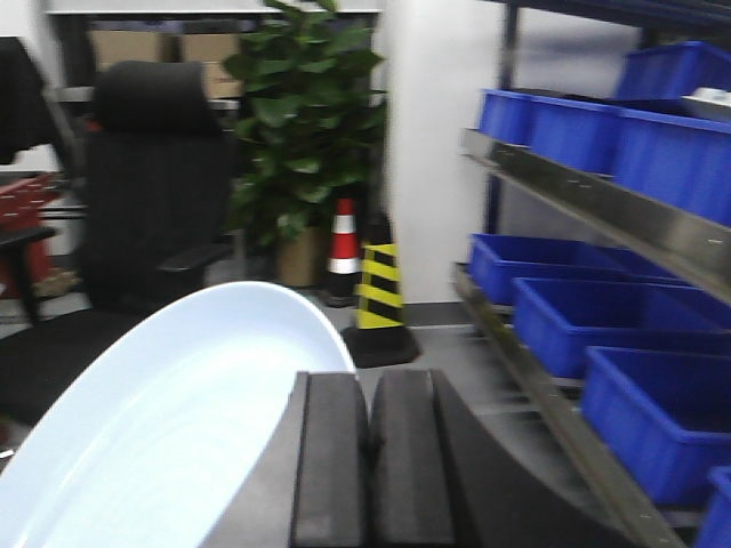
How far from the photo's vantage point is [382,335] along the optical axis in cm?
223.0

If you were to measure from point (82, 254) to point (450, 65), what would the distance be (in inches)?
55.30

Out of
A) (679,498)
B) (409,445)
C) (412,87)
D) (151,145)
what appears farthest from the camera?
(412,87)

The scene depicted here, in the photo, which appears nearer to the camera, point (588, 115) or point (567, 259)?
point (588, 115)

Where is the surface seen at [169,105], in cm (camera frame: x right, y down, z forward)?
(-53.7, -40.9, 155.9)

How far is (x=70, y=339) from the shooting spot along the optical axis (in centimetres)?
156.9

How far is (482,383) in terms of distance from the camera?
2.112 m

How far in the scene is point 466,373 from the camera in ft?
7.113

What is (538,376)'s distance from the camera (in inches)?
60.79

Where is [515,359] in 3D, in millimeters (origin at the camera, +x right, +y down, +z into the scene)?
(438, 306, 1668)

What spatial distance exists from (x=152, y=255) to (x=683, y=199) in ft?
4.309

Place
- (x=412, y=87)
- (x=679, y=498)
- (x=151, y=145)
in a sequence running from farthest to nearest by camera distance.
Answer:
(x=412, y=87) → (x=151, y=145) → (x=679, y=498)

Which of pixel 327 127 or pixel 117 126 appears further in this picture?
pixel 327 127

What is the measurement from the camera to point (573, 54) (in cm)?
211.3

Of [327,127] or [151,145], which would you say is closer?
[151,145]

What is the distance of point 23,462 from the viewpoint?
0.244 m

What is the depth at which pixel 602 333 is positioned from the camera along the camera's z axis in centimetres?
146.3

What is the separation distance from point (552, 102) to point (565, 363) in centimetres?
68.0

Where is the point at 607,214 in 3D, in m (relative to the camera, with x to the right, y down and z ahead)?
(0.506, -0.086, 1.200)

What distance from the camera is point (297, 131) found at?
2.426 meters

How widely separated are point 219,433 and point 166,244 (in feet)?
4.776

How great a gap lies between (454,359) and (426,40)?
121.9cm

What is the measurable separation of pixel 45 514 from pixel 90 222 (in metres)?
1.619
